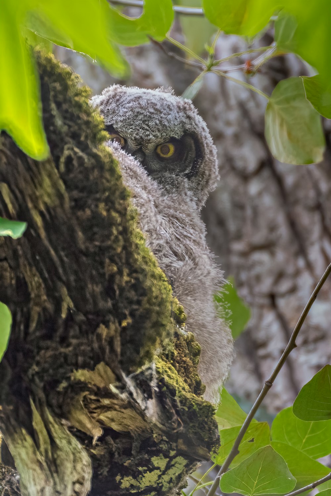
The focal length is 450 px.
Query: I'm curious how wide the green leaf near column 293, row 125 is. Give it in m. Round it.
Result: 0.06 m
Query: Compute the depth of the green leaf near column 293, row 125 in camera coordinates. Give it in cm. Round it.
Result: 47 cm
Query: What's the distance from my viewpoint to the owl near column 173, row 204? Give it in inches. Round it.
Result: 18 in
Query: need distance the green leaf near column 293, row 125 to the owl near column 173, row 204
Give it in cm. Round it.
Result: 15 cm
